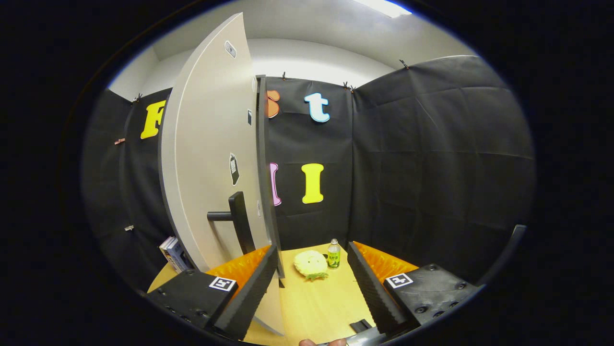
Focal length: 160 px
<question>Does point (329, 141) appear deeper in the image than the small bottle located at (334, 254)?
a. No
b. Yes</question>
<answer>b</answer>
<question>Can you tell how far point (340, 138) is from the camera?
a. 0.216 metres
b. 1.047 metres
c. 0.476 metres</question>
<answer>b</answer>
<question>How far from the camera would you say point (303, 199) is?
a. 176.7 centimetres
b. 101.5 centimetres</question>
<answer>b</answer>
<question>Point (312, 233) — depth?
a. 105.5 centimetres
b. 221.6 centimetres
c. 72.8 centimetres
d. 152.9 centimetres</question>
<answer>a</answer>
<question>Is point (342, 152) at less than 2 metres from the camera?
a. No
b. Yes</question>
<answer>b</answer>
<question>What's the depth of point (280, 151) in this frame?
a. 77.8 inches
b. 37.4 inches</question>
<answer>b</answer>
